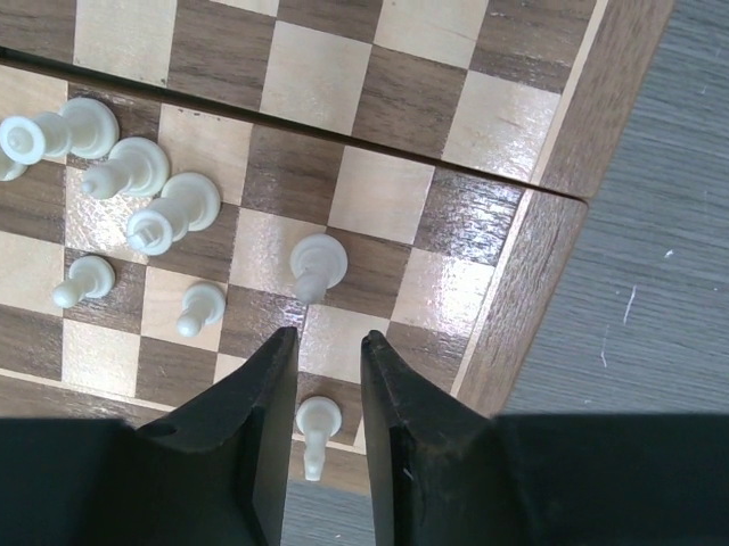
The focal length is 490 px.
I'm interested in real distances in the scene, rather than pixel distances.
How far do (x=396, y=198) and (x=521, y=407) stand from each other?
0.121 m

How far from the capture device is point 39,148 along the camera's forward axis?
0.405 feet

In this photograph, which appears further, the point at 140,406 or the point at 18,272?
the point at 140,406

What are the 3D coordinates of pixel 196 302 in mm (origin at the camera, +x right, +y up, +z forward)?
(-59, -10, 171)

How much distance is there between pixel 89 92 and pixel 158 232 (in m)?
0.063

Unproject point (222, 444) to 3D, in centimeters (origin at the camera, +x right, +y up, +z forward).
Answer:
(-1.8, -2.1, 6.0)

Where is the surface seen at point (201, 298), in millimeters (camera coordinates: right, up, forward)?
(-58, -9, 173)

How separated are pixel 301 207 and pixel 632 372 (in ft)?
0.536

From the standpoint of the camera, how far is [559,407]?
228mm

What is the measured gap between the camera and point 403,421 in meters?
0.077

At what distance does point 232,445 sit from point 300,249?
11.2 cm

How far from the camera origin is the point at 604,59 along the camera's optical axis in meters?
0.155

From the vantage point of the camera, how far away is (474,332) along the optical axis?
18.6 centimetres

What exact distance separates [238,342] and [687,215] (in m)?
0.181

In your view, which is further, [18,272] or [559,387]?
[559,387]

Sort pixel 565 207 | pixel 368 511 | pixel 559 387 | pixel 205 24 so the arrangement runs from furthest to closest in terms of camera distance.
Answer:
pixel 368 511 → pixel 559 387 → pixel 565 207 → pixel 205 24

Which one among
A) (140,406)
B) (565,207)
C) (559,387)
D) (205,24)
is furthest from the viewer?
(559,387)

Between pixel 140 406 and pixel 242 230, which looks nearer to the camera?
pixel 242 230

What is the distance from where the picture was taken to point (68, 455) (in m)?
0.031

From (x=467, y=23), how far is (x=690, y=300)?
14.8 centimetres

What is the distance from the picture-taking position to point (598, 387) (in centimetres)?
22.4

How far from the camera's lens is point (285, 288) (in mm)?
179

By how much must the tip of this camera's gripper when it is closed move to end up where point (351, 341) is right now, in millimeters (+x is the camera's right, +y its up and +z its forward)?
(7, -6, 38)

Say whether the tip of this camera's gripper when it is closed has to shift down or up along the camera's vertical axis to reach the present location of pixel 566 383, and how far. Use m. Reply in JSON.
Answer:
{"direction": "down", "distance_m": 0.030}

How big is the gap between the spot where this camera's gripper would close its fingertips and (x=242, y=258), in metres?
0.049

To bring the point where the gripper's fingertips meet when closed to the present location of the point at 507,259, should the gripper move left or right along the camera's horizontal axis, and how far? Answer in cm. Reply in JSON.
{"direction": "right", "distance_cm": 6.2}

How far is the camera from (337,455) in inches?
8.10
